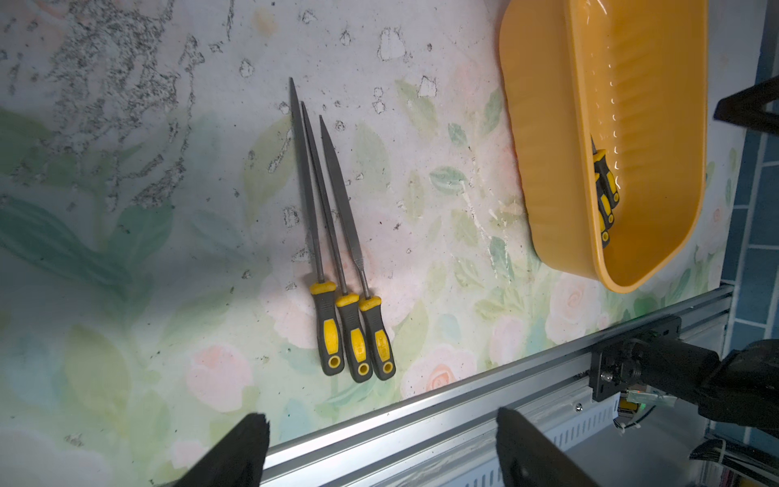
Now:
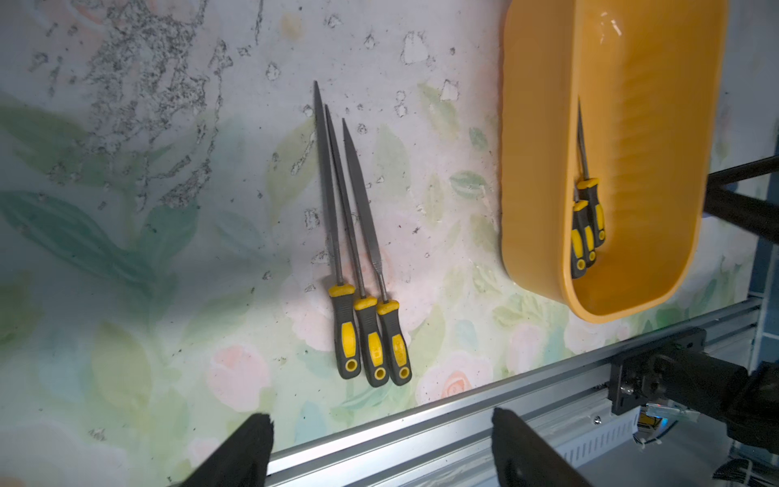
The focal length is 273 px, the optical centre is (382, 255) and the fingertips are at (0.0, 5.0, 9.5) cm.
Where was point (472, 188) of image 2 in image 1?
[451, 183]
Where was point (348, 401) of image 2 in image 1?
[333, 397]
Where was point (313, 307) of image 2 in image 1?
[295, 305]
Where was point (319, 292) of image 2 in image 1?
[301, 290]
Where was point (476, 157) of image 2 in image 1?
[455, 152]
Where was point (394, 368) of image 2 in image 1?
[377, 363]
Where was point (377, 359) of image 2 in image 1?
[360, 355]
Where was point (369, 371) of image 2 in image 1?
[352, 367]
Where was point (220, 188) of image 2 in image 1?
[195, 187]
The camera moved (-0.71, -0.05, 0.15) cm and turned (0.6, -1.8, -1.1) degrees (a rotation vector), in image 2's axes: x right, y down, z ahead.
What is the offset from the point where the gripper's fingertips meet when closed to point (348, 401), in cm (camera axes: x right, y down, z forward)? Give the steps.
Match in image 1: (333, 397)
Lens distortion: small
With the camera's turn undone = (333, 397) rotated by (-0.6, 1.8, 1.1) degrees = (339, 399)
Disparity in x = 339 - 348 = -9 px, too small to triangulate
Depth by eye ≈ 19.9 cm
Right of the camera ≈ -2.4 cm
Down from the camera ≈ 9.9 cm
From the fingertips = (right, down, depth) - fingertips = (-2.4, 9.9, 19.9) - (0.0, 5.0, 9.5) = (-2.4, 4.9, 10.4) cm
Is that point where the fingertips would close? no
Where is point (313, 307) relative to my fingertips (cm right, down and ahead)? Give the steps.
Match in image 1: (295, 305)
Lens distortion: small
With the camera's turn undone = (295, 305) rotated by (-0.6, 1.8, 1.1) degrees = (303, 306)
Disparity in x = 303 - 313 = -10 px
Pixels from centre = 303 - 382 = -79 px
Depth = (focal length × move right - pixels from centre × move ahead) / disparity = (273 × (-0.71) - (-79) × 0.15) / (-10) = (-193.83 - (-11.85)) / (-10) = -181.98 / (-10) = 18.2 cm
Right of the camera ≈ -4.6 cm
Down from the camera ≈ 3.2 cm
From the fingertips = (right, down, depth) - fingertips = (-4.6, 3.2, 18.2) - (0.0, 5.0, 9.5) = (-4.6, -1.8, 8.7) cm
Is that point where the fingertips would close? no
